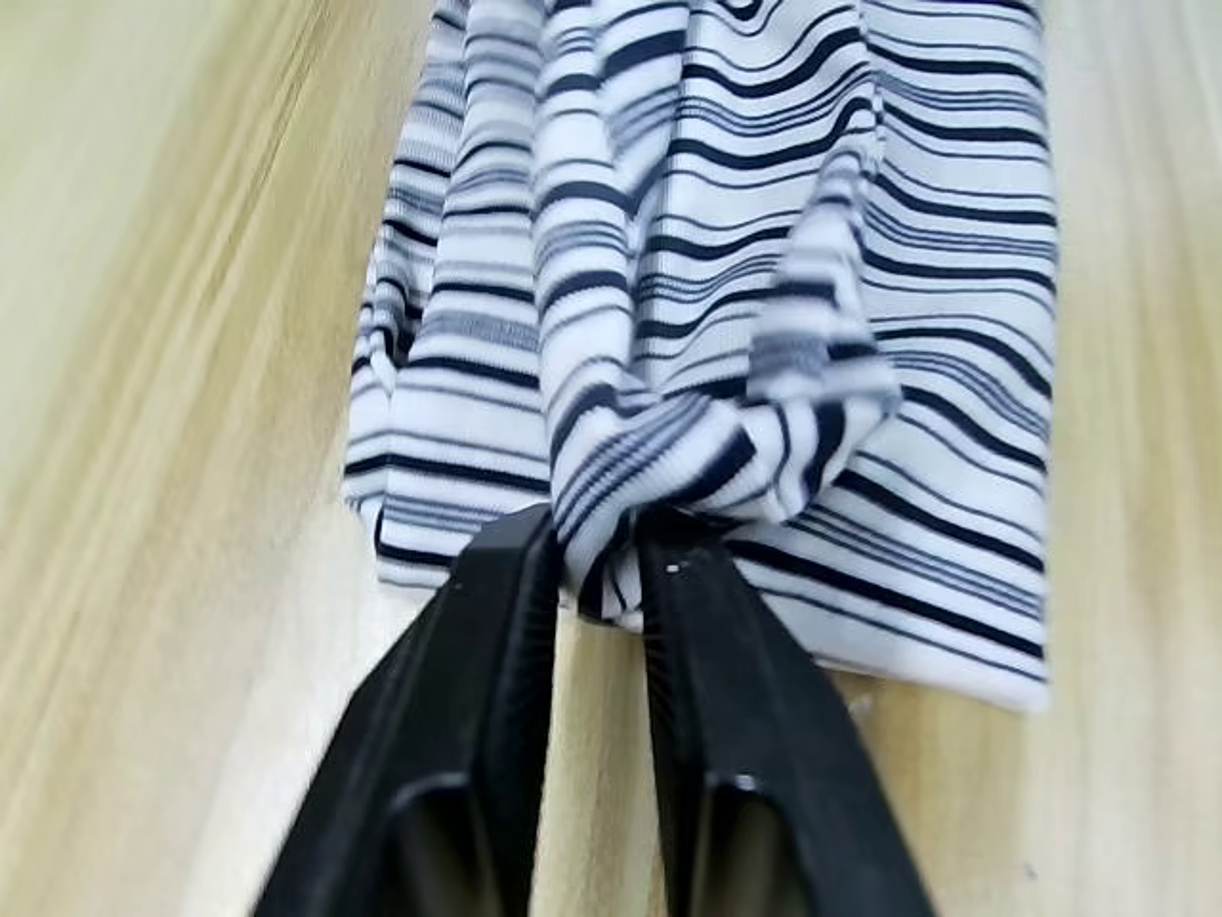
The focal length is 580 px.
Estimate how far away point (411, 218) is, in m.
0.139
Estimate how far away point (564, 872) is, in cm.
11.0
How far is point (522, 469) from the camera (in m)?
0.115
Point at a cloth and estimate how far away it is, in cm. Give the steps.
Position in the image: (715, 258)
Endpoints: (358, 339), (1051, 355)
Size in the image = √((1051 − 358)² + (355 − 339)²) = 693 px
True size ≈ 15.6 cm
Distance = focal length × true size / size in the image = 580 × 15.6 / 693 = 13.1 cm
